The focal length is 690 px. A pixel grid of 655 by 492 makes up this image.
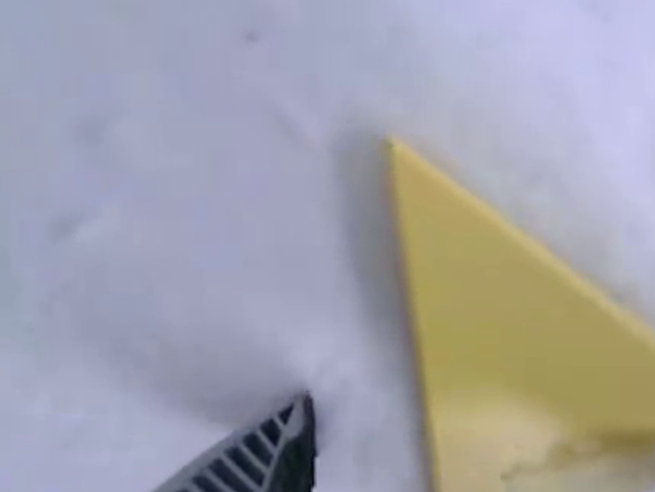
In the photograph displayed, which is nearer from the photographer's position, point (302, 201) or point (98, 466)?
point (302, 201)

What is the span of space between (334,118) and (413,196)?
0.053ft

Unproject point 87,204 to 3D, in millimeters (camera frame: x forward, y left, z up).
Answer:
(107, 36, 6)

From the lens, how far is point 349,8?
0.09 meters

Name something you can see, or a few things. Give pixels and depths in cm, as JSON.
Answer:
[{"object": "yellow triangle", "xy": [522, 371], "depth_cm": 11.5}]

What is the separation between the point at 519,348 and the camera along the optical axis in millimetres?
113

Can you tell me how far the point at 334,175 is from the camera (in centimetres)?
10.3

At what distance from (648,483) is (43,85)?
0.396 feet

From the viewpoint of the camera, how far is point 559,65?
97 millimetres

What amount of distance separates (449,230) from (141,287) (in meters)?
0.05

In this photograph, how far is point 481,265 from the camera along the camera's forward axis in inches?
4.23

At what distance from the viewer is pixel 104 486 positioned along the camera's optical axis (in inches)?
5.12

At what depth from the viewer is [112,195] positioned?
10.6 cm

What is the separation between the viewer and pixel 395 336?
115 millimetres

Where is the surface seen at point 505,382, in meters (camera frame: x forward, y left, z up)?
(0.116, -0.030, -0.023)
